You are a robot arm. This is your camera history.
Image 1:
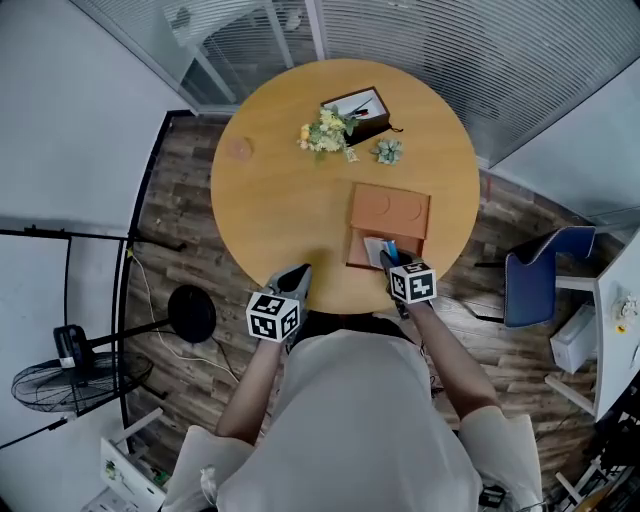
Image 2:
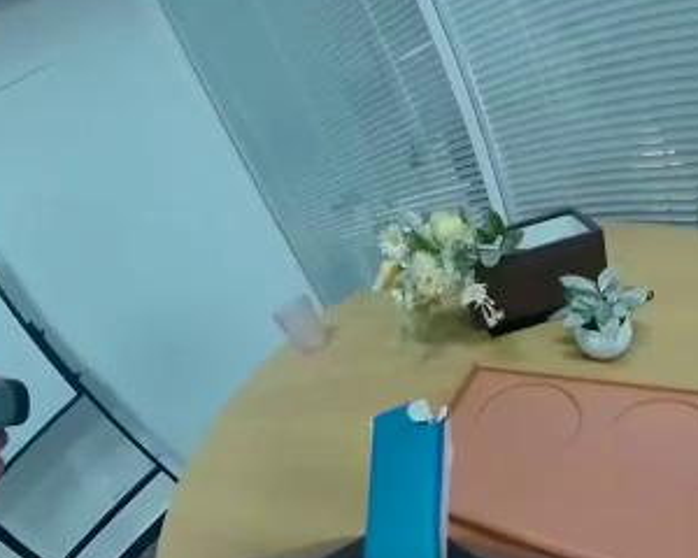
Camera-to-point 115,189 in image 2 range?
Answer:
about 146.8 cm
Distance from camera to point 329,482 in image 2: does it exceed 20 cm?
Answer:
yes
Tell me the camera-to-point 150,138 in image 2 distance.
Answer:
about 150.8 cm
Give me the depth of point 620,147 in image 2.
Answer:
about 56.9 cm
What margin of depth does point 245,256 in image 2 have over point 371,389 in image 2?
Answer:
about 119.8 cm
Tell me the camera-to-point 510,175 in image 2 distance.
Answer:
about 78.3 cm
